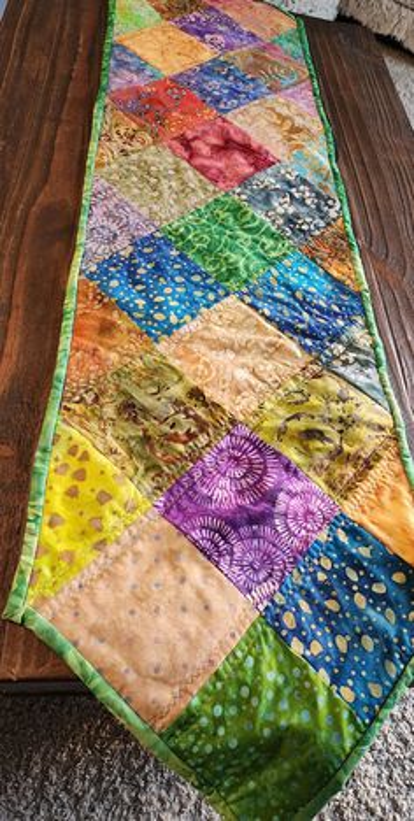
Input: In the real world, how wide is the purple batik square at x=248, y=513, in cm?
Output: roughly 11.1 centimetres
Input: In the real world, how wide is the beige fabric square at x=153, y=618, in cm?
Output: roughly 13.3 centimetres
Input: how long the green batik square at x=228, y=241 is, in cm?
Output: 13.4 centimetres.
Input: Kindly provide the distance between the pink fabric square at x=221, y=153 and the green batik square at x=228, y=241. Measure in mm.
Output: That's roughly 147 millimetres.
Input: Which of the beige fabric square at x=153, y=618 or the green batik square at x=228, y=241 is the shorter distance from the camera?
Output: The beige fabric square is closer.
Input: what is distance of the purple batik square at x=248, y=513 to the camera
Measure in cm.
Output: Roughly 81.8 centimetres from the viewpoint.
